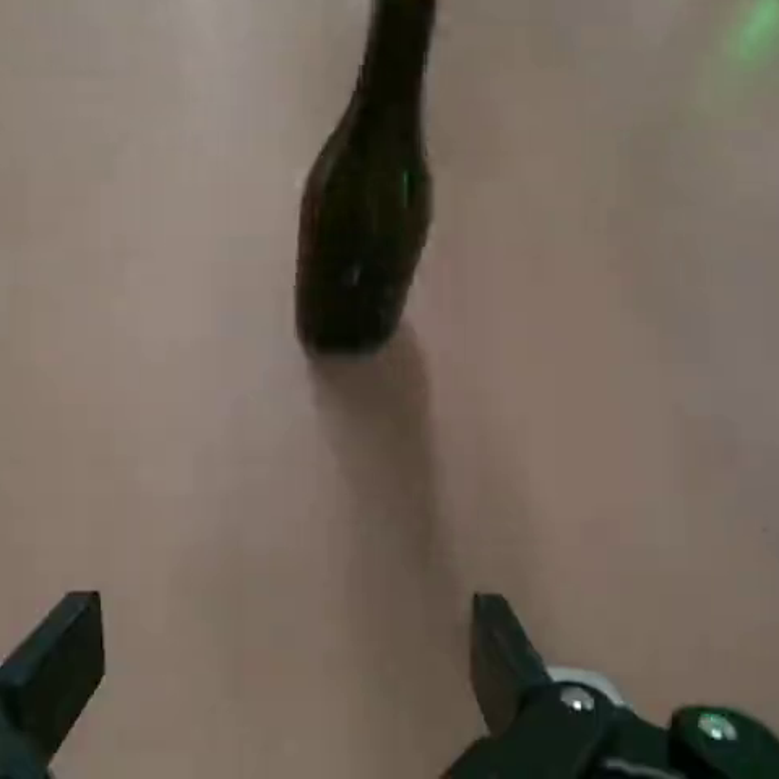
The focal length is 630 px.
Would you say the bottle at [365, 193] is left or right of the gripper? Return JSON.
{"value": "right"}
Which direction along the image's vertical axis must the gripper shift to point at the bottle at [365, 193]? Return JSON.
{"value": "up"}
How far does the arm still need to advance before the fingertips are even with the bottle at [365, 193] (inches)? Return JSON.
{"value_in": 9.2}
